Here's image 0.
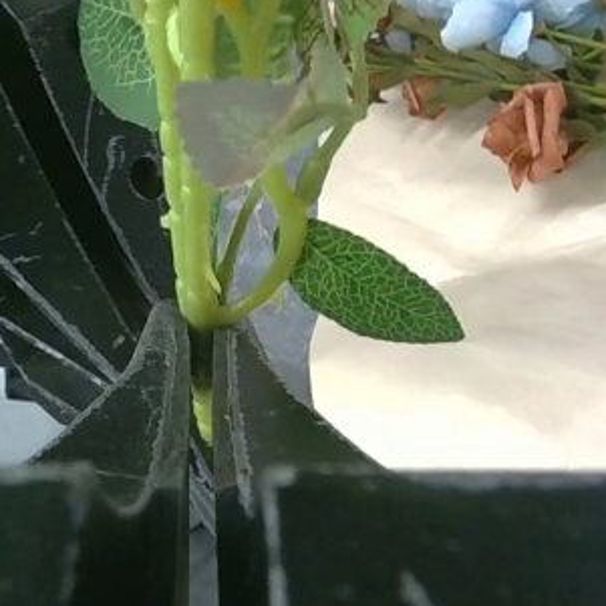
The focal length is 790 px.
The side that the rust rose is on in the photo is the right.
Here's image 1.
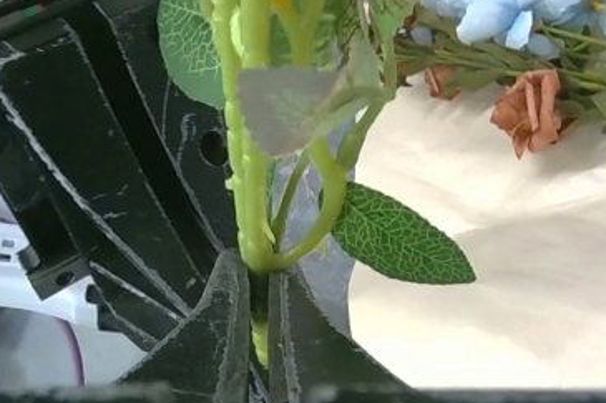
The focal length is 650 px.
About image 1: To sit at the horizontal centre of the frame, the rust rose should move left.
